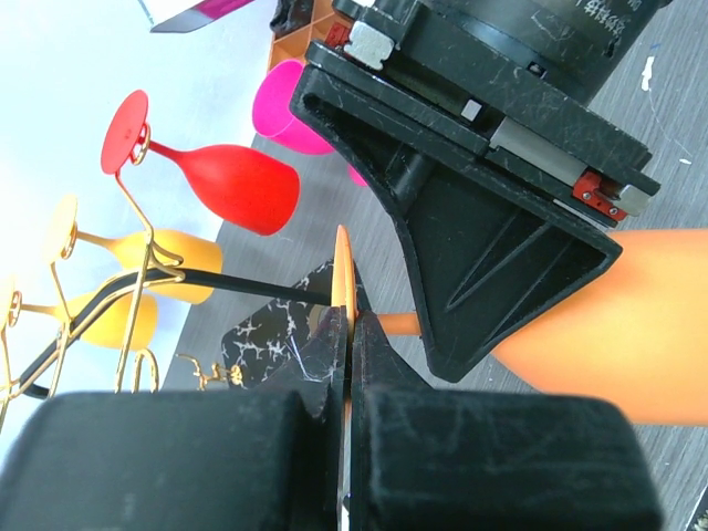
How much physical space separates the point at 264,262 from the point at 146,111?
343mm

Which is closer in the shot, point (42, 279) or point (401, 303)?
point (401, 303)

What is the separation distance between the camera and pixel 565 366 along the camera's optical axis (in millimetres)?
152

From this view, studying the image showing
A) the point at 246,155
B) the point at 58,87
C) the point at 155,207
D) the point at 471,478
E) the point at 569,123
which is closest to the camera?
the point at 471,478

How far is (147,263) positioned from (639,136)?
0.417 m

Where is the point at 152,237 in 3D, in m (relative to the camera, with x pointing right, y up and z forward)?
(-0.137, 0.021, 0.292)

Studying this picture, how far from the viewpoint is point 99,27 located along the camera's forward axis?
0.562m

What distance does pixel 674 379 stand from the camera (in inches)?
5.50

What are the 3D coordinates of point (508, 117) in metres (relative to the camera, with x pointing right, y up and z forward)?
(0.038, 0.037, 0.105)

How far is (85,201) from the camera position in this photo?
618 mm

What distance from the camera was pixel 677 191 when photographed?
353 millimetres

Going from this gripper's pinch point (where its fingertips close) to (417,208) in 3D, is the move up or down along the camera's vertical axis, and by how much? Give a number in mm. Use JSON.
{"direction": "up", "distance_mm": 35}

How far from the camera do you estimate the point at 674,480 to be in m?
0.030

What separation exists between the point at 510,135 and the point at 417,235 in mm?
40

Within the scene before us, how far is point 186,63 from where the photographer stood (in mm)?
651

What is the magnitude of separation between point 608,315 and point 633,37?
0.083m

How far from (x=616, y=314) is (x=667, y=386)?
29 millimetres

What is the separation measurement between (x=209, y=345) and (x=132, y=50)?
1.479 ft

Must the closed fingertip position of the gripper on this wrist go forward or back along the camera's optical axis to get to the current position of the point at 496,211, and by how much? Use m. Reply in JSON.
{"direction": "back", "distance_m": 0.018}

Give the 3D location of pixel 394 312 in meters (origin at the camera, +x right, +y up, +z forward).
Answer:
(0.046, -0.052, 0.502)

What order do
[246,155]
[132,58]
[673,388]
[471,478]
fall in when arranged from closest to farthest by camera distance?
[471,478] < [673,388] < [246,155] < [132,58]

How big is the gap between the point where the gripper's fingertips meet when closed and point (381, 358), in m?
0.053

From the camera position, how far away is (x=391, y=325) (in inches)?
6.45

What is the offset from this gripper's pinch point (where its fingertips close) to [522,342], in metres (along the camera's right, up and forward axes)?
(0.063, -0.010, 0.007)

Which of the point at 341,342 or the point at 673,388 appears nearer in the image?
the point at 341,342

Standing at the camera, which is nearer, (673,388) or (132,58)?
(673,388)

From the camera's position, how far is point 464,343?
0.514 ft
